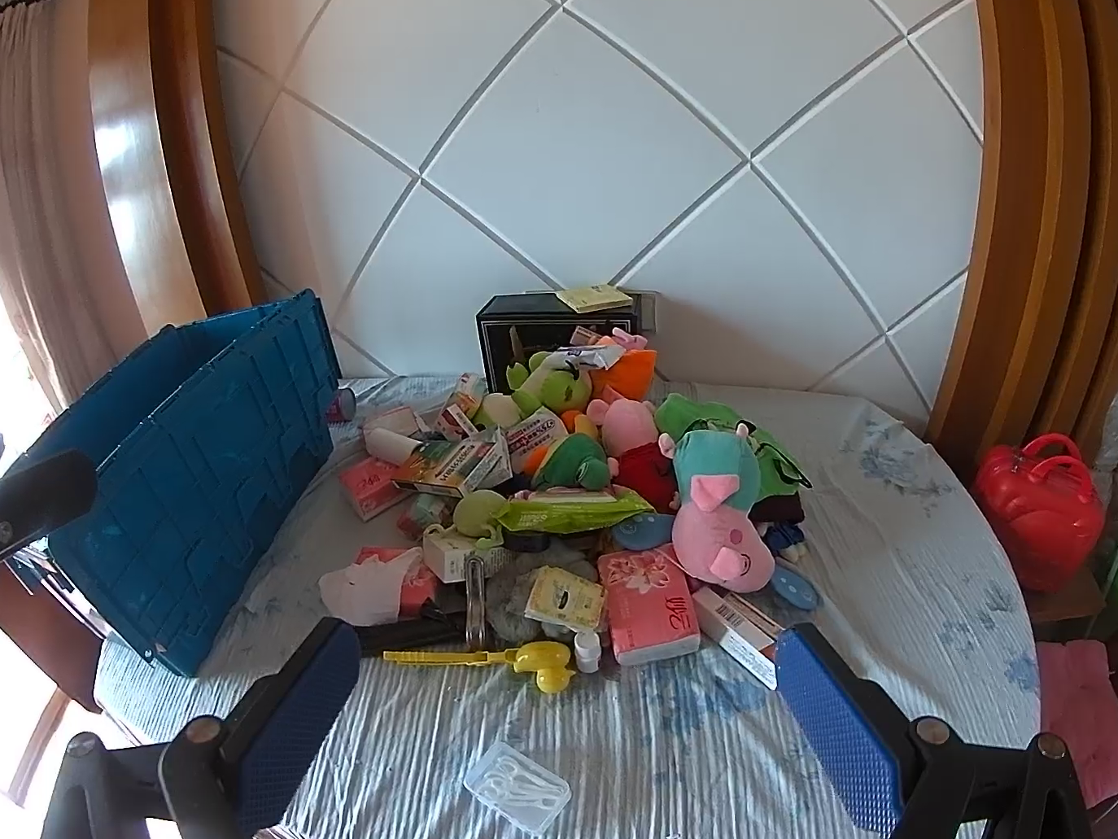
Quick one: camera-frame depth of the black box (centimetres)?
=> about 83.0 centimetres
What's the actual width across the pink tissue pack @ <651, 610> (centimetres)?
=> about 8.7 centimetres
